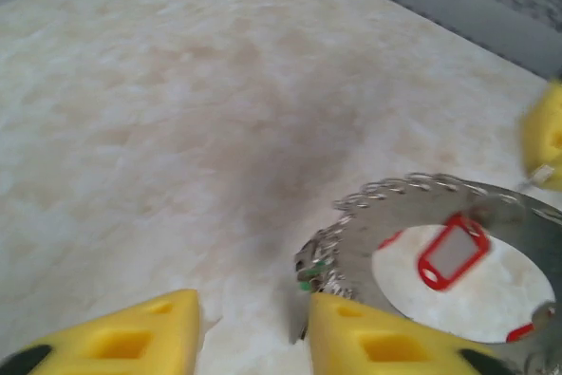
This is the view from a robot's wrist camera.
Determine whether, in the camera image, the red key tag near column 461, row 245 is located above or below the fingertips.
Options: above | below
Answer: above
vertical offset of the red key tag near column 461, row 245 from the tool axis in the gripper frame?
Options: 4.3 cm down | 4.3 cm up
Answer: 4.3 cm down
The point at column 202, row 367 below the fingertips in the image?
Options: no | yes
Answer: yes
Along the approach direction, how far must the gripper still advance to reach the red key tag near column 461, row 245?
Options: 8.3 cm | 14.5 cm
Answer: 8.3 cm
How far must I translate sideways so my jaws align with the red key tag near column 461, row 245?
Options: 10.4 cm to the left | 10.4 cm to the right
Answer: 10.4 cm to the right
